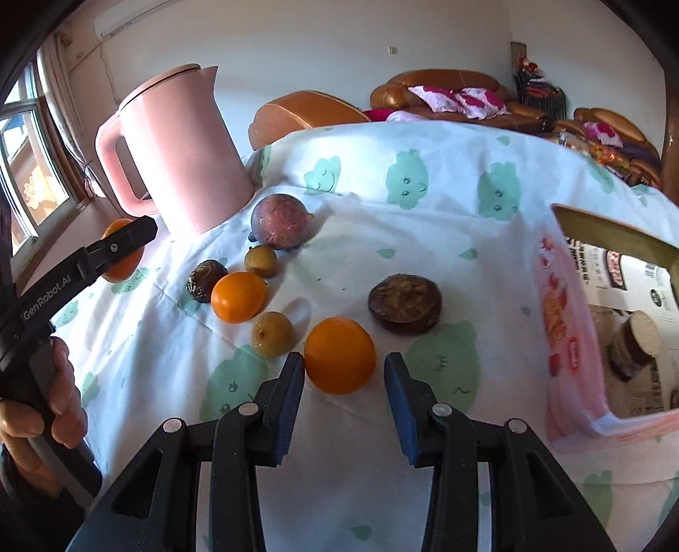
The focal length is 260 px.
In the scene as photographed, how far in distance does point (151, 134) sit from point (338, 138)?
0.726 ft

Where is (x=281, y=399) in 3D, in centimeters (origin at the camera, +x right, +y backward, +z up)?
(-2.1, -8.2, -3.6)

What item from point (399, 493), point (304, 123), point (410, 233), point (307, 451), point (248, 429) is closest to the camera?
point (248, 429)

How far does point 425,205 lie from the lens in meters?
0.221

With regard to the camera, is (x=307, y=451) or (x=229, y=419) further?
(x=307, y=451)

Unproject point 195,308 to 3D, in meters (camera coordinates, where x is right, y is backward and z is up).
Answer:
(-0.123, -0.195, -0.014)

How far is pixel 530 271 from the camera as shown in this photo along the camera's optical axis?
0.505ft

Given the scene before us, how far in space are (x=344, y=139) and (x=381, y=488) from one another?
1.010 ft

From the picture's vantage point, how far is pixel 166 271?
24.5cm

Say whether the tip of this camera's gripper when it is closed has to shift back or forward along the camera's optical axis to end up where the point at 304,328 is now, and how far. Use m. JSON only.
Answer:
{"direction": "forward", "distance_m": 0.032}

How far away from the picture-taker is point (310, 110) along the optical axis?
95.0 cm

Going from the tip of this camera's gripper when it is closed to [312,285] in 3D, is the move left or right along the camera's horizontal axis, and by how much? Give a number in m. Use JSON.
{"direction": "left", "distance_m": 0.023}

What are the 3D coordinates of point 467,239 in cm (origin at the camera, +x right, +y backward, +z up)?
(9.2, -17.2, 3.9)

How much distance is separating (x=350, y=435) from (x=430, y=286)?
90 millimetres

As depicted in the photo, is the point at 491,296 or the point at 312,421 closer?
the point at 312,421

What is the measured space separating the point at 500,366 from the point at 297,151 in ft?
0.997

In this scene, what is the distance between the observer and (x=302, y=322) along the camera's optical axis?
165 millimetres

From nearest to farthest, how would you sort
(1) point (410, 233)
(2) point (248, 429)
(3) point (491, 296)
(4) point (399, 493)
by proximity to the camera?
(2) point (248, 429) < (4) point (399, 493) < (3) point (491, 296) < (1) point (410, 233)

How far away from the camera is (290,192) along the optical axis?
27.4cm

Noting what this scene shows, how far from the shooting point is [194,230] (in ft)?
0.944

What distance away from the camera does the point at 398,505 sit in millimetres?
84

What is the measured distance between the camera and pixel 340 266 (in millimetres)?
195

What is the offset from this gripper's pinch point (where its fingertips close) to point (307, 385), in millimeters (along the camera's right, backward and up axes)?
(-20, -5, -14)

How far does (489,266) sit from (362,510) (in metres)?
0.160

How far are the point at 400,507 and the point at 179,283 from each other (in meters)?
0.255

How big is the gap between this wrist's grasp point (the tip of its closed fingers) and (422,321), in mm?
47

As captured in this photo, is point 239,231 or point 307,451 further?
point 239,231
